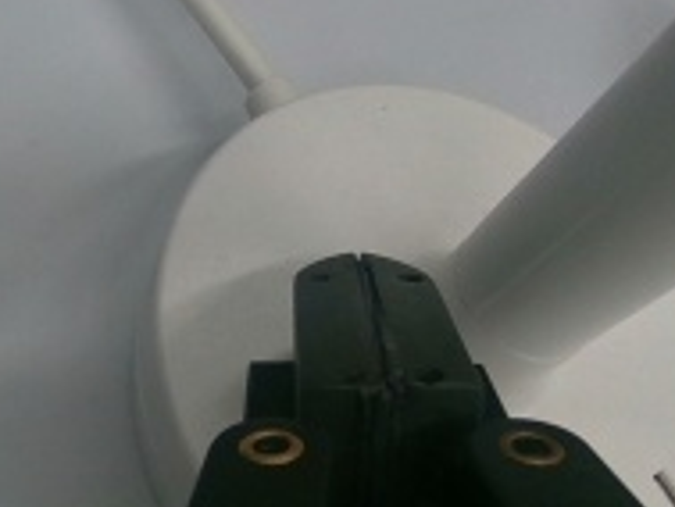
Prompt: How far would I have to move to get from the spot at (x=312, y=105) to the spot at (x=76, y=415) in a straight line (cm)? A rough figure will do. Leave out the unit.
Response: 7

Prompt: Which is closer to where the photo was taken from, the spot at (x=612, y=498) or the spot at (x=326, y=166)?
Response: spot at (x=612, y=498)

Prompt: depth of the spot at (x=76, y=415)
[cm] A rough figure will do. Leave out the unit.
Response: 13

